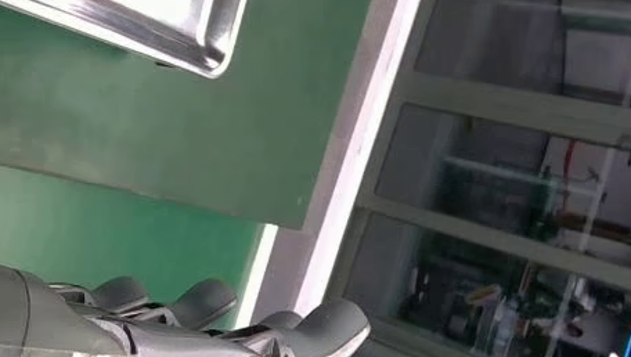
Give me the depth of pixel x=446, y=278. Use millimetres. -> About 2552 mm.
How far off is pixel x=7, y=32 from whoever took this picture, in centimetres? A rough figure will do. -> About 33 cm.
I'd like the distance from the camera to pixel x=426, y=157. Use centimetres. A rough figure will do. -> About 266 cm.
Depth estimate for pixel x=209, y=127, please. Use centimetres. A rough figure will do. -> About 55 cm.
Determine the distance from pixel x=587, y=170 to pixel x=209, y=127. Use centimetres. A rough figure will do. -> About 223 cm.
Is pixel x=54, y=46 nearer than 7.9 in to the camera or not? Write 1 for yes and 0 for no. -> 0
